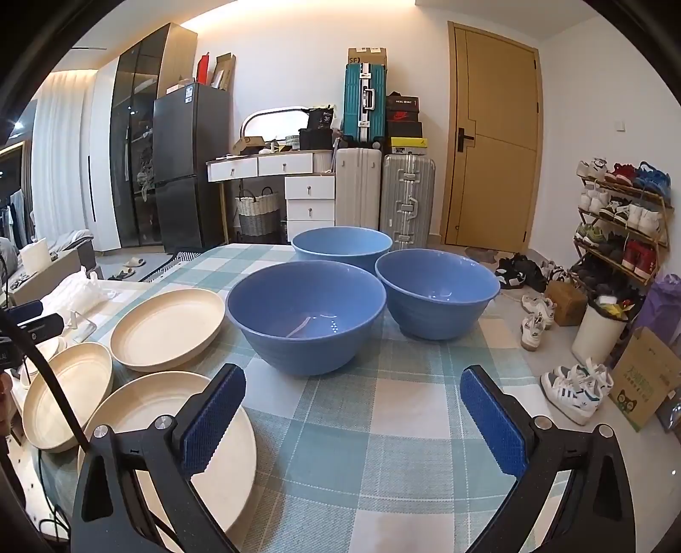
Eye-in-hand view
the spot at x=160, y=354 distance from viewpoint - 29.9 cm.
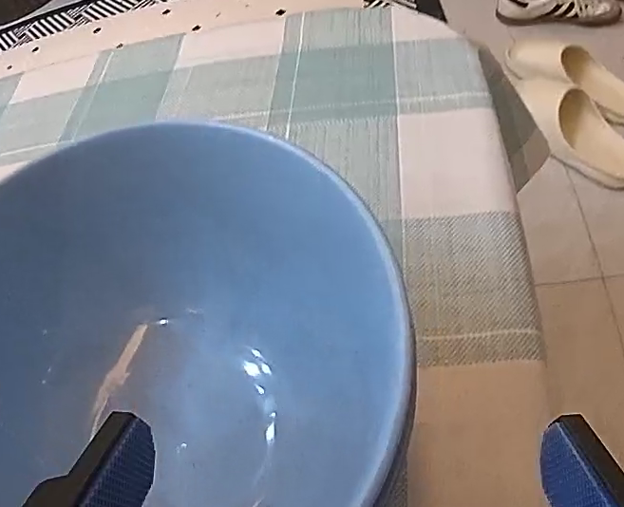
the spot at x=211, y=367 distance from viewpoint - 24.8 cm.
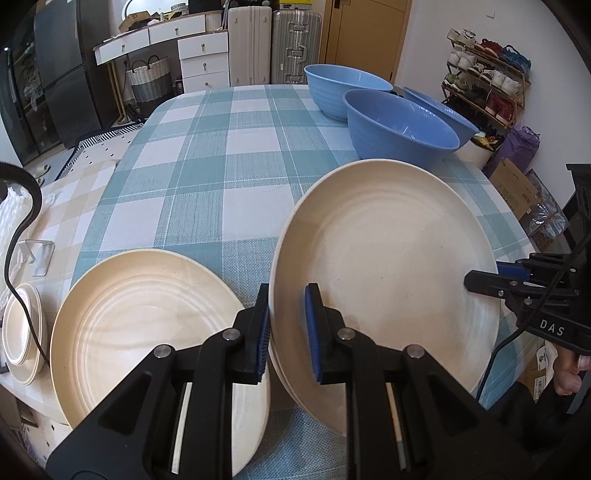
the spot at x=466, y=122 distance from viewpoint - 38.0 cm.
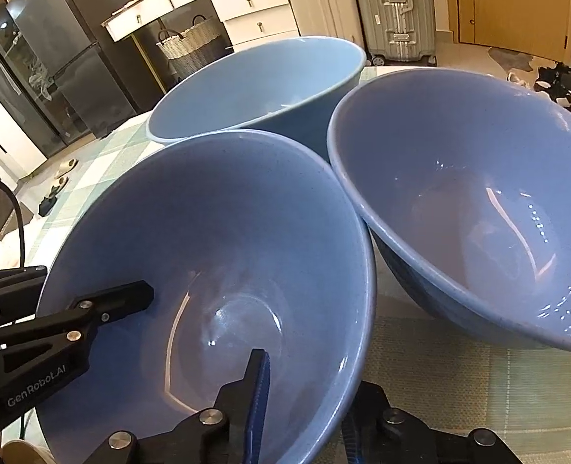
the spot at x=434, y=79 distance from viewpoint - 16.9 cm.
